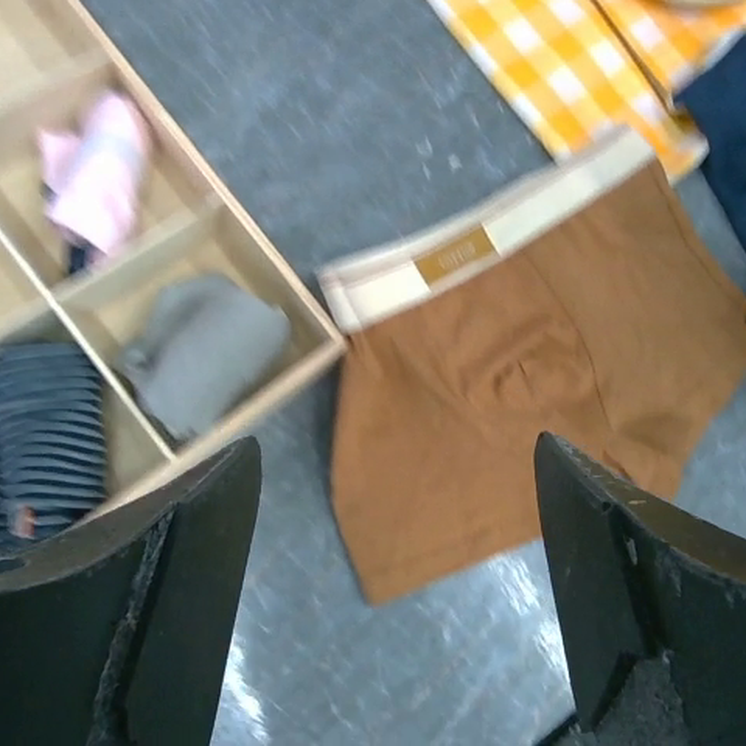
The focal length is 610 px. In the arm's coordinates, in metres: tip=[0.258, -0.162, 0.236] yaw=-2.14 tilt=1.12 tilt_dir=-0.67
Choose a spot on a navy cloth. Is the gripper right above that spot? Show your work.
Navy cloth: pixel (10, 454)
Spot straight below the gripper: (324, 491)
Gap right in the image ≈ -0.158 m
Gap up in the image ≈ 0.014 m
Image right, in the arm's axes = (cos(yaw), sin(yaw)) = (cos(-2.14), sin(-2.14)) = (-0.539, -0.842)
Image up, in the arm's axes = (-sin(yaw), cos(yaw)) = (0.842, -0.539)
Move = gap right × image right + gap up × image up = -0.158 × (-0.539, -0.842) + 0.014 × (0.842, -0.539) = (0.097, 0.125) m
Target = tip + move = (0.258, -0.162) + (0.097, 0.125) = (0.355, -0.037) m
Distance to move = √(0.097² + 0.125²) = 0.158 m
Lined up (within 0.02 m)? 0.158 ≥ 0.02, so no
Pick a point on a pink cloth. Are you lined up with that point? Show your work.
Pink cloth: pixel (92, 170)
Spot straight below the gripper: (324, 491)
Gap right in the image ≈ -0.138 m
Gap up in the image ≈ 0.174 m
Image right, in the arm's axes = (cos(yaw), sin(yaw)) = (cos(-2.14), sin(-2.14)) = (-0.539, -0.842)
Image up, in the arm's axes = (-sin(yaw), cos(yaw)) = (0.842, -0.539)
Move = gap right × image right + gap up × image up = -0.138 × (-0.539, -0.842) + 0.174 × (0.842, -0.539) = (0.221, 0.022) m
Target = tip + move = (0.258, -0.162) + (0.221, 0.022) = (0.479, -0.140) m
Distance to move = √(0.221² + 0.022²) = 0.222 m
Lined up (within 0.02 m)? 0.222 ≥ 0.02, so no
